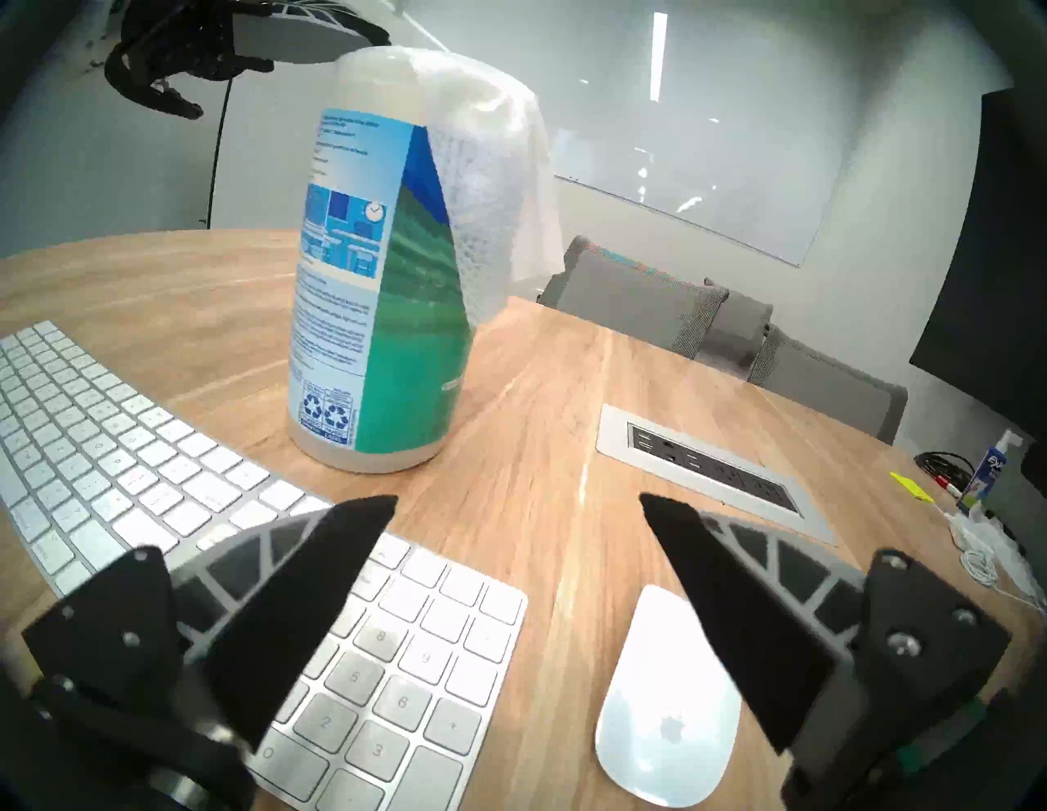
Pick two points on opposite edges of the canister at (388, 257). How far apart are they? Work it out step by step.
True size ≈ 20.4 cm
Opposite edges: (370, 472), (406, 60)
Size in the image = √((406 - 370)² + (472 - 60)²) = 414 px
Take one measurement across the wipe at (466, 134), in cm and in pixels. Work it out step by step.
True size ≈ 11.0 cm
Opposite edges: (427, 50), (534, 276)
Size in the image = √((534 - 427)² + (276 - 50)²) = 250 px
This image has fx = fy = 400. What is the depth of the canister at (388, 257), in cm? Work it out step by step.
Depth = focal length · true size / size in the image = 400 · 20.4 / 414 = 19.7 cm
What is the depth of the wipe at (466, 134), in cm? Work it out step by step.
Depth = focal length · true size / size in the image = 400 · 11.0 / 250 = 17.6 cm
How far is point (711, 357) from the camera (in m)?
2.34
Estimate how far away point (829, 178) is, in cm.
196.0
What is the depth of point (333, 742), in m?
0.10
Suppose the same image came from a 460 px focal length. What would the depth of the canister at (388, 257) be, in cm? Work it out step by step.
Depth = focal length · true size / size in the image = 460 · 20.4 / 414 = 22.7 cm
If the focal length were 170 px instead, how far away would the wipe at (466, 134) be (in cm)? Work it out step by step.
Depth = focal length · true size / size in the image = 170 · 11.0 / 250 = 7.5 cm
